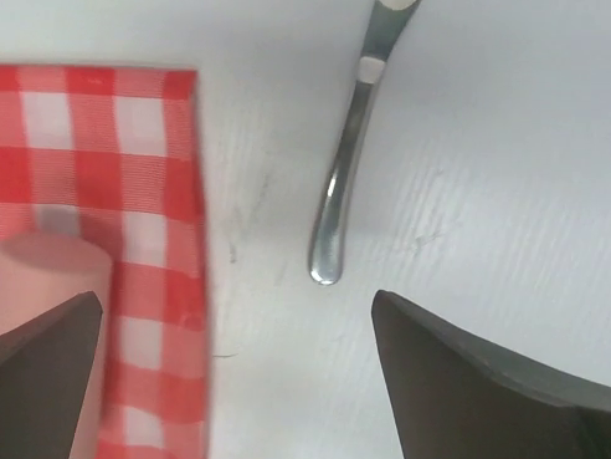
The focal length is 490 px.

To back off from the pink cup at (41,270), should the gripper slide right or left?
Right
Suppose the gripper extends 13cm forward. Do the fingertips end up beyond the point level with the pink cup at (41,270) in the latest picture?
Yes
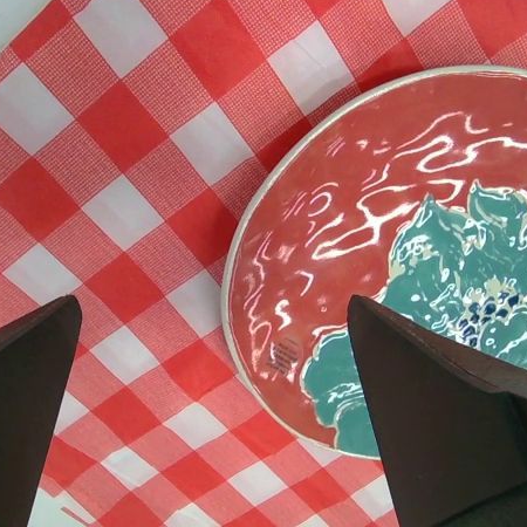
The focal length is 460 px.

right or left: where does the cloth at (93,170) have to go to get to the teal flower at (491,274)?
Right
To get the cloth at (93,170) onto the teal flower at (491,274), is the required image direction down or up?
Down
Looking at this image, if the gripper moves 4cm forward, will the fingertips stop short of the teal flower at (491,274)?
Yes
